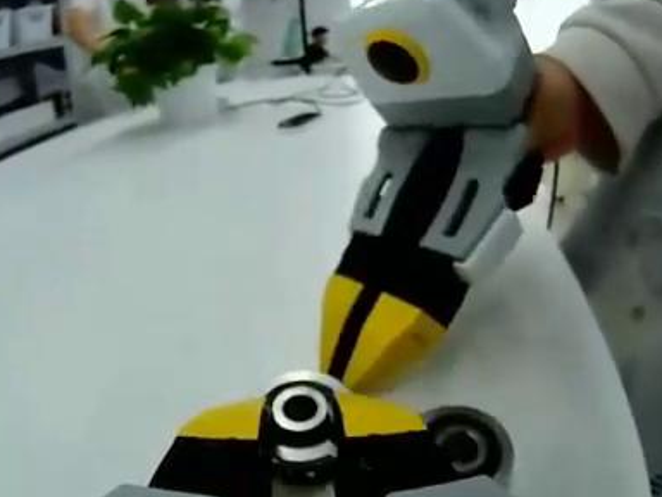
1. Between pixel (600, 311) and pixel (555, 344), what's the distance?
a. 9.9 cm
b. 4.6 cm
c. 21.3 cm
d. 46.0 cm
a.
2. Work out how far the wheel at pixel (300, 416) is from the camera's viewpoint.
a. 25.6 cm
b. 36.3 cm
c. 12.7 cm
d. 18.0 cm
c.
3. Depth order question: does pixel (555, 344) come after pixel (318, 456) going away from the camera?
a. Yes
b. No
a.
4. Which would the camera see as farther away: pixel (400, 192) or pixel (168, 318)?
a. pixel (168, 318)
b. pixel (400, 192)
a.
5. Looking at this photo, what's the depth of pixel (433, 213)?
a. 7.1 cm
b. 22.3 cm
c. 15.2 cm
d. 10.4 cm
c.
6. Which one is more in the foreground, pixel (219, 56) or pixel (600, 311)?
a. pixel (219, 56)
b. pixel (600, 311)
b.
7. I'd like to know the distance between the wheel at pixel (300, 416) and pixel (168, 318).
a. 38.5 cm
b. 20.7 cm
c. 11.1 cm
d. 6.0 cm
c.
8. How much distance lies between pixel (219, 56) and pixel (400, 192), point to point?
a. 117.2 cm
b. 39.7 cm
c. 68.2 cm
c.
